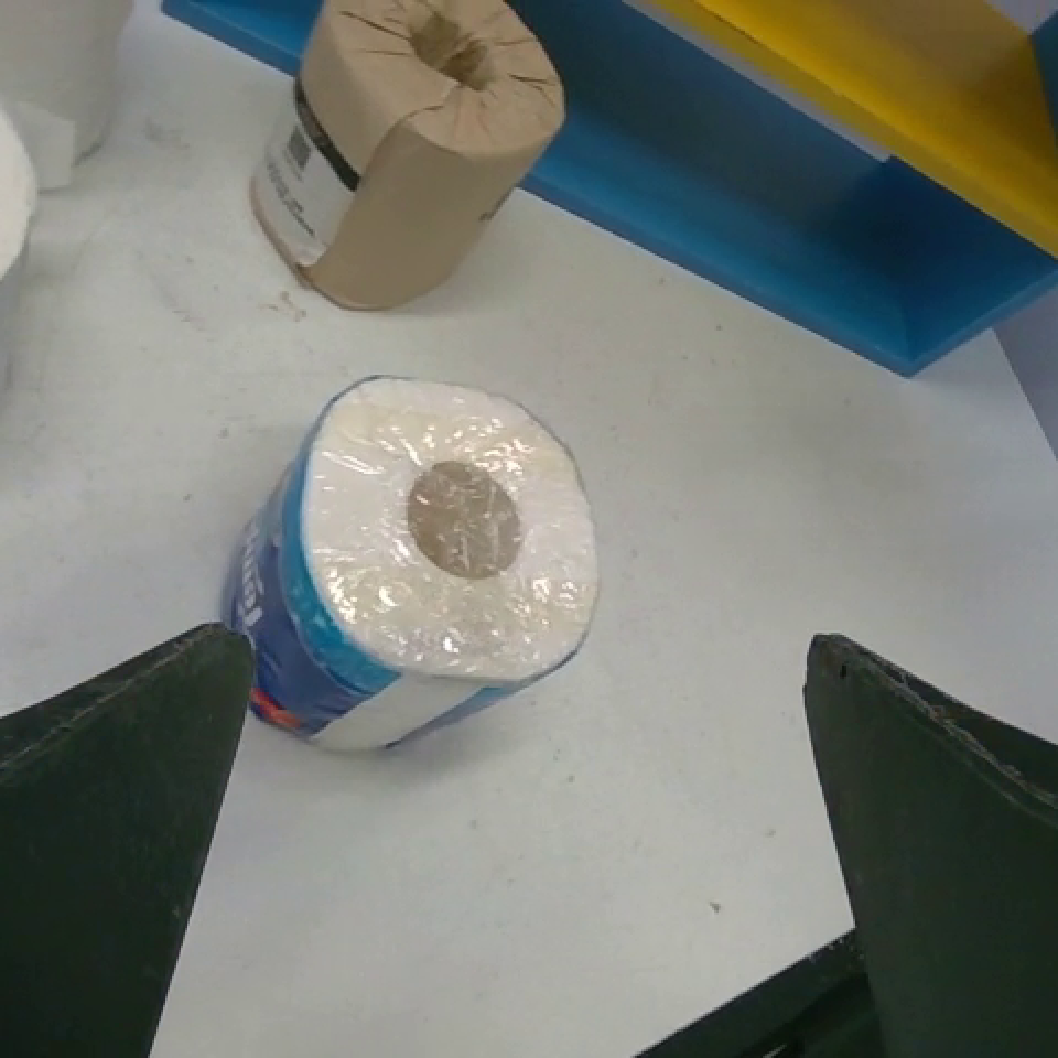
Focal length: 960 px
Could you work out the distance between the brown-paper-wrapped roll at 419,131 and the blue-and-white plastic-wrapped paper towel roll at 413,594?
7.4 inches
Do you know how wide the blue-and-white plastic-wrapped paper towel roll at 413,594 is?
5.2 inches
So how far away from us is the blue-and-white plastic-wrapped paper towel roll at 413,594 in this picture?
11.2 inches
